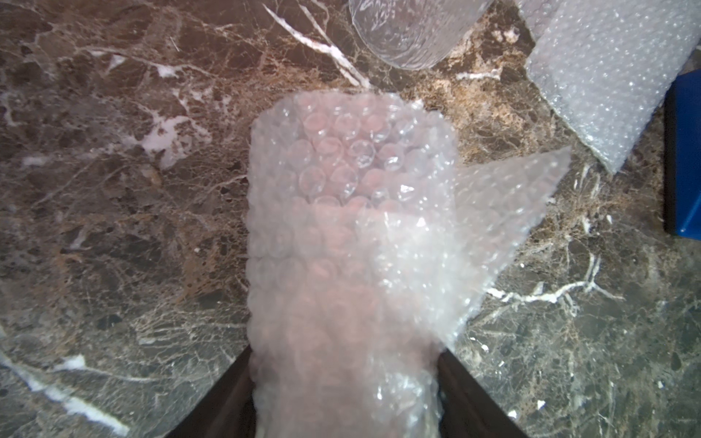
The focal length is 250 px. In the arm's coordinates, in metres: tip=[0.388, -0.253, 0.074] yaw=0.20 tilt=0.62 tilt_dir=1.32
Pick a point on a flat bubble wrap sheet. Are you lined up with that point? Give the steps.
Flat bubble wrap sheet: pixel (606, 75)
Going straight down, the gripper lands at: (344, 351)
Gap right in the image ~ 0.251 m
Gap up in the image ~ 0.168 m
Image right, in the arm's axes = (cos(yaw), sin(yaw)) = (cos(0.20), sin(0.20)) = (0.980, 0.199)
Image up, in the arm's axes = (-sin(yaw), cos(yaw)) = (-0.199, 0.980)
Move = gap right * image right + gap up * image up = 0.251 * (0.980, 0.199) + 0.168 * (-0.199, 0.980) = (0.213, 0.215) m
New position = tip + move = (0.388, -0.253) + (0.213, 0.215) = (0.601, -0.038) m
Distance to move = sqrt(0.213**2 + 0.215**2) = 0.303 m
Lined up (within 0.02 m)? 0.303 >= 0.02, so no
